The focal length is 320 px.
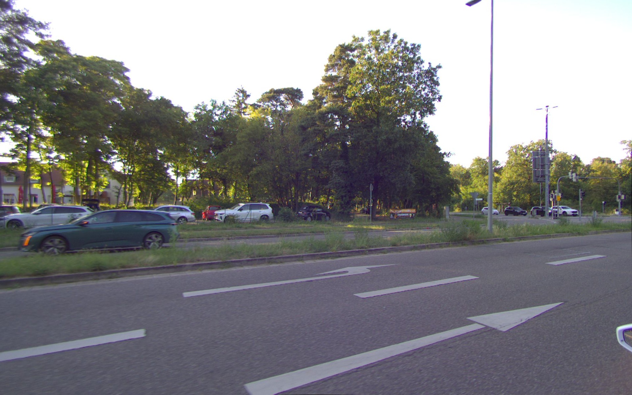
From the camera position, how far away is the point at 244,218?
2638cm

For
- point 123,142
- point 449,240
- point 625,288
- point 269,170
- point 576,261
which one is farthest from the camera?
point 269,170

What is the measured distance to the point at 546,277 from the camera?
6.42 meters

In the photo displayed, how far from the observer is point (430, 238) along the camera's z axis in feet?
37.0

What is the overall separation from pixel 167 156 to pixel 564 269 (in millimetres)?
35046

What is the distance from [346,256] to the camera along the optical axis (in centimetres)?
855

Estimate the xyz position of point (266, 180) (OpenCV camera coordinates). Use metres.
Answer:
(-5.78, -2.10, 36.15)

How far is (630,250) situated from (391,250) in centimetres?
739

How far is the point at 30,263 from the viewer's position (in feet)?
19.3

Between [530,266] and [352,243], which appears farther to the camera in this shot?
[352,243]

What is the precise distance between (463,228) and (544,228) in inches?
235

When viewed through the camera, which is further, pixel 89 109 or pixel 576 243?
pixel 89 109

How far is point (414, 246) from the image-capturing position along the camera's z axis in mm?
10329

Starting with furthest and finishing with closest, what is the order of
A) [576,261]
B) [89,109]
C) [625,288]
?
[89,109] → [576,261] → [625,288]

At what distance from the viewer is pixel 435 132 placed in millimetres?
50471

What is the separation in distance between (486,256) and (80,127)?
111 ft

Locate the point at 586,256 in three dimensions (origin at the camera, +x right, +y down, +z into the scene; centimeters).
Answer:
(729, 147, 880)

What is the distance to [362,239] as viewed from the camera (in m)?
9.68

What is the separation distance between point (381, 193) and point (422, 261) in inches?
973

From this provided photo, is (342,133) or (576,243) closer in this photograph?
(576,243)

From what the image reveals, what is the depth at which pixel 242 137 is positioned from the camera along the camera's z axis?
33.4 metres

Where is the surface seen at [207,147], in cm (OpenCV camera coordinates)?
(-1408, -645, 4130)

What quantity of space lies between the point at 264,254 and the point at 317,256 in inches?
53.6
